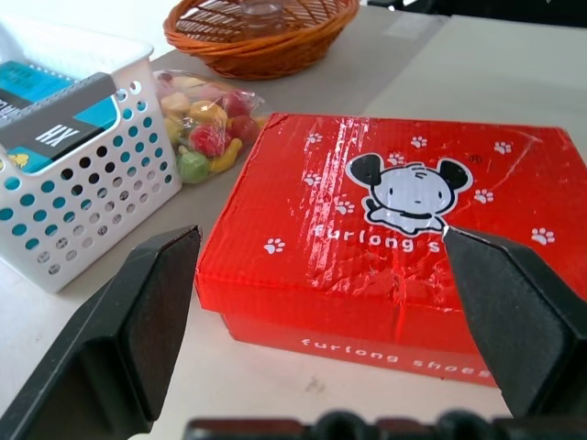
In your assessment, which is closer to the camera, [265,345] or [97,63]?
[265,345]

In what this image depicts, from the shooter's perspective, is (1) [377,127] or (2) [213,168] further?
(2) [213,168]

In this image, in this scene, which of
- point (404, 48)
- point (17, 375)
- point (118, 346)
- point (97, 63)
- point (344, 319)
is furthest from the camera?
point (404, 48)

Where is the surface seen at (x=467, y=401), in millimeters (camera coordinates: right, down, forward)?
(95, 99, 196)

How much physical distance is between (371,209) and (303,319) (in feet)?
0.23

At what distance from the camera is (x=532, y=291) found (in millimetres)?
66

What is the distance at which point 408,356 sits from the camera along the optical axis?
189 mm

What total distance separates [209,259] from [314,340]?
0.07 meters

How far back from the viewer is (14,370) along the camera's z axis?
0.743ft

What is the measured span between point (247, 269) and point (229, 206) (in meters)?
0.05

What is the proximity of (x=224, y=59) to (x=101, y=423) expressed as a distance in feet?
1.47

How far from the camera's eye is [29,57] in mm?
371

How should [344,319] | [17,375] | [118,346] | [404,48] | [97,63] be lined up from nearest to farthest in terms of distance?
[118,346], [344,319], [17,375], [97,63], [404,48]

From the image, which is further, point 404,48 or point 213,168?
point 404,48

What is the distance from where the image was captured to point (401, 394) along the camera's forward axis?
20.1 cm

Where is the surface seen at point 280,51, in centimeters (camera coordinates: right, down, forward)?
(-1.6, -20.1, 42.8)

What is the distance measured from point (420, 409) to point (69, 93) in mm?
272

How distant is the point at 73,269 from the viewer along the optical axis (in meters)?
0.27

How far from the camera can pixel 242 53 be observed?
41.9 cm

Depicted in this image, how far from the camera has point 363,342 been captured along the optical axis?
189mm

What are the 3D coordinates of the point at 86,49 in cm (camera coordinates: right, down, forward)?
(-17.5, -14.5, 30.3)

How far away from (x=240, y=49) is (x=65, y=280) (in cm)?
30.3

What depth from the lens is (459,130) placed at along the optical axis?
0.24 m
